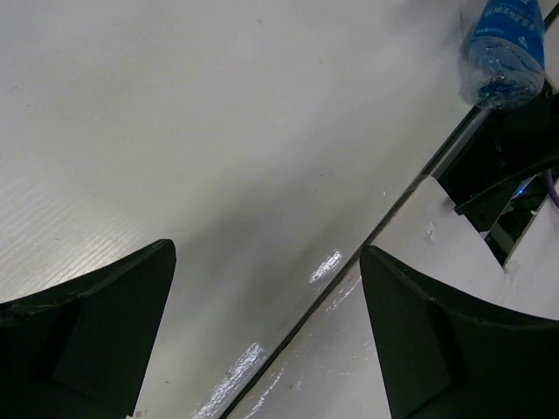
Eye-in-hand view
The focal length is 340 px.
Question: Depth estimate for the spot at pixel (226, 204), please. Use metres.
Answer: 0.255 m.

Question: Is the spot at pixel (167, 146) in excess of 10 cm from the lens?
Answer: Yes.

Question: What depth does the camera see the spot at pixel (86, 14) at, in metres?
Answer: 0.240 m.

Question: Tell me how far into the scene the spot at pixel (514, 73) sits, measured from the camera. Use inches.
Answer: 12.2 in.

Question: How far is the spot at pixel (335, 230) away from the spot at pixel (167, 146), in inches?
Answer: 5.7 in.

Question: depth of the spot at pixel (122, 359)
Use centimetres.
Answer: 10.4 cm.

